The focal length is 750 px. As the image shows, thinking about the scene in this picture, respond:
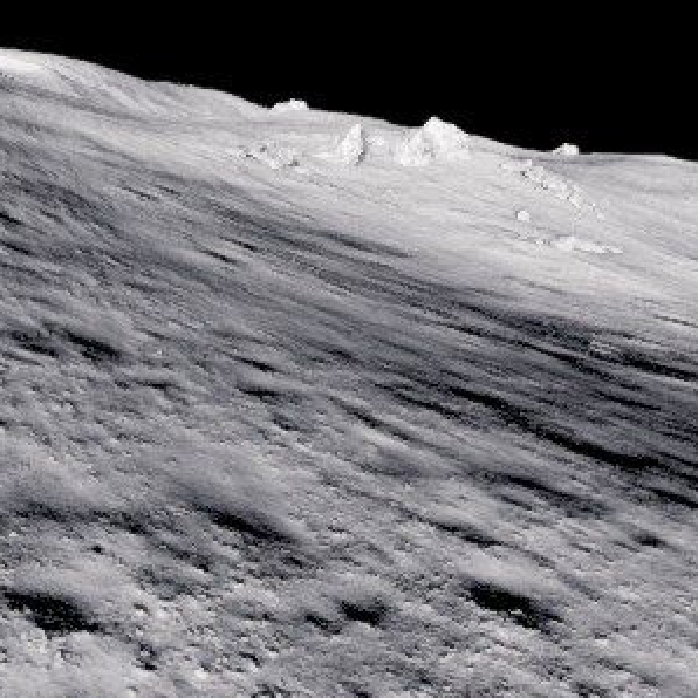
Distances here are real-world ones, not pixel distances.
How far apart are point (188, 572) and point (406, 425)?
4.71m

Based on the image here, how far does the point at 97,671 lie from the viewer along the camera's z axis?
5.00 metres

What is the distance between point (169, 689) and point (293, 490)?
2884 mm

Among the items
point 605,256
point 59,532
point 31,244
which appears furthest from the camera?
point 605,256

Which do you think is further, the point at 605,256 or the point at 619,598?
the point at 605,256

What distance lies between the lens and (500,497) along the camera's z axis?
29.4 feet

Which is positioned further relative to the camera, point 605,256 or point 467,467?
point 605,256

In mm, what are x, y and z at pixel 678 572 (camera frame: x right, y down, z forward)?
(3379, 2196, 8434)

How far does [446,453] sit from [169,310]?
5.08 meters

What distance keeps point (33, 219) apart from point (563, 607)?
1280cm

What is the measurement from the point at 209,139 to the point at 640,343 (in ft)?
86.8

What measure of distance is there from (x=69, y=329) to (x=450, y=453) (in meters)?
5.29

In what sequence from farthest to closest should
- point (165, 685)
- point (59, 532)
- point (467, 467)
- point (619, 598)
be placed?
point (467, 467) > point (619, 598) > point (59, 532) > point (165, 685)

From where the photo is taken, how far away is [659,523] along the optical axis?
9574mm

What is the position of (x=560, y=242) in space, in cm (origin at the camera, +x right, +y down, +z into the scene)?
(1018, -531, 3603)

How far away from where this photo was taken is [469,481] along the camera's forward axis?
9.15m

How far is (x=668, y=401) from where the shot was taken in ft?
53.8

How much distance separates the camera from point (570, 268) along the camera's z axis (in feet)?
110

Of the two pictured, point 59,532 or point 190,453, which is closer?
point 59,532

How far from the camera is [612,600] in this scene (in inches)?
297

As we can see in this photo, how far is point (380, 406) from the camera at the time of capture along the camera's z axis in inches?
422

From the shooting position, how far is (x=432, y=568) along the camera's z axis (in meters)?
7.18

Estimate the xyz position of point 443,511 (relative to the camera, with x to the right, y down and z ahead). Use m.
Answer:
(0.97, 1.59, 8.26)
